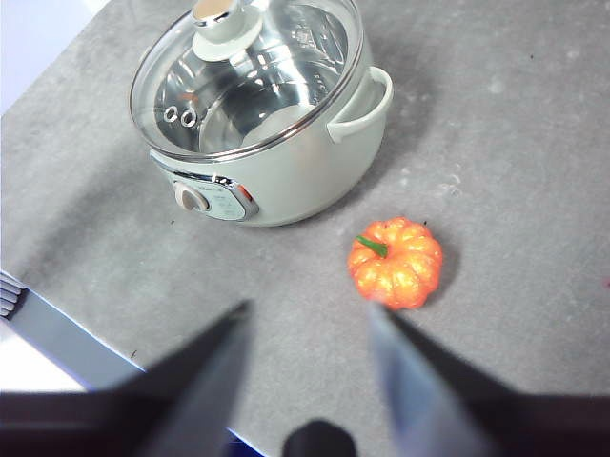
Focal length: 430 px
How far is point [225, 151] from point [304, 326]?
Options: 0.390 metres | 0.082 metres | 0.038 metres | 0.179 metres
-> 0.179 metres
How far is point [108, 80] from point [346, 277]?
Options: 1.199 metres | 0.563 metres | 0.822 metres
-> 0.563 metres
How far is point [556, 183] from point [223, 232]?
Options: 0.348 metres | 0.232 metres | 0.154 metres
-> 0.348 metres
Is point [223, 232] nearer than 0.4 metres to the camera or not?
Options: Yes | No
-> No
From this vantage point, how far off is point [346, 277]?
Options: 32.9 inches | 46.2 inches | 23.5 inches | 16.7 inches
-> 16.7 inches
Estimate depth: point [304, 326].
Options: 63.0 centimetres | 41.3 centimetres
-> 41.3 centimetres
